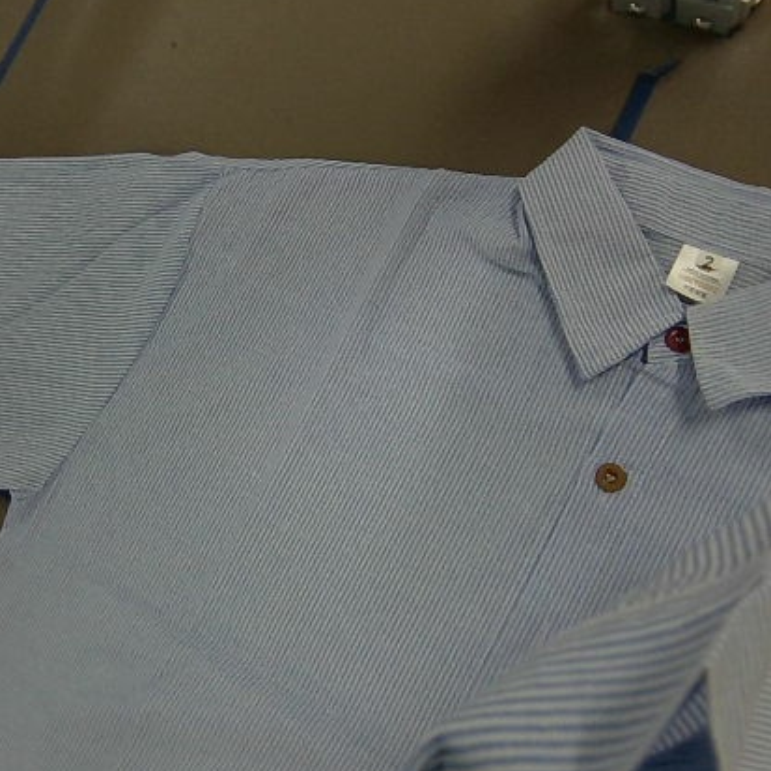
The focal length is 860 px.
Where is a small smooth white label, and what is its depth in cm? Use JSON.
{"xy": [702, 275], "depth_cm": 40.2}
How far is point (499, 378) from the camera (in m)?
0.421
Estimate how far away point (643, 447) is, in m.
0.392
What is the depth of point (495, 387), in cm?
41.9
